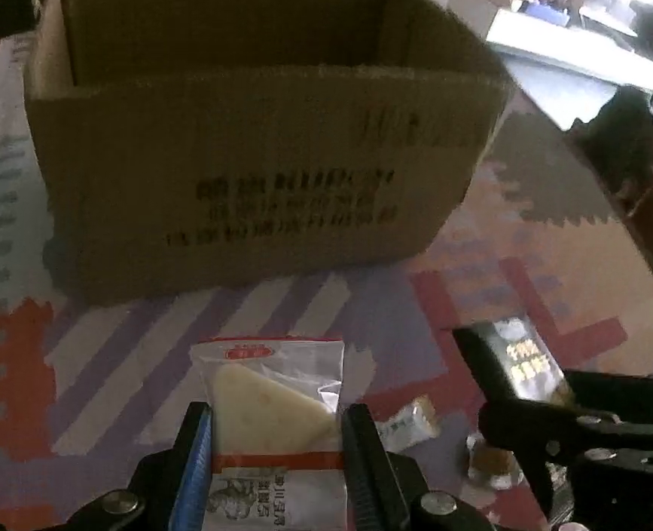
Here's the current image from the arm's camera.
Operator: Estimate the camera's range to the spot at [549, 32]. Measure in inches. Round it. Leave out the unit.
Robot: 82
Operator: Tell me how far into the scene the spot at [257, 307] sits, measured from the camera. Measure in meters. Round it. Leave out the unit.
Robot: 0.28
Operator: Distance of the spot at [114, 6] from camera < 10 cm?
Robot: No
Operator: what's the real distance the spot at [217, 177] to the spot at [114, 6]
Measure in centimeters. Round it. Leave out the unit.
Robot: 15
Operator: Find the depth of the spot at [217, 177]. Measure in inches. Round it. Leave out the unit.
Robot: 8
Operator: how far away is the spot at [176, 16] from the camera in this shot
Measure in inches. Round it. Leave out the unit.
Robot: 10
